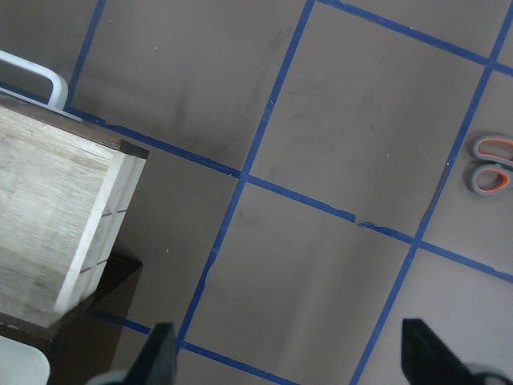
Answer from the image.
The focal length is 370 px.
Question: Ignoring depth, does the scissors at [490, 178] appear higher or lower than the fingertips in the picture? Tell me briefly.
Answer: The scissors at [490, 178] is higher in the picture.

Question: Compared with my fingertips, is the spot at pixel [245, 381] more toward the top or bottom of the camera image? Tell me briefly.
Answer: The spot at pixel [245, 381] is nearer the bottom of the camera image than the fingertips.

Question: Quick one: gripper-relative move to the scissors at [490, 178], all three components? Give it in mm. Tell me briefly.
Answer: 282 millimeters to the right, 44 millimeters up and 322 millimeters forward, relative to the hand.

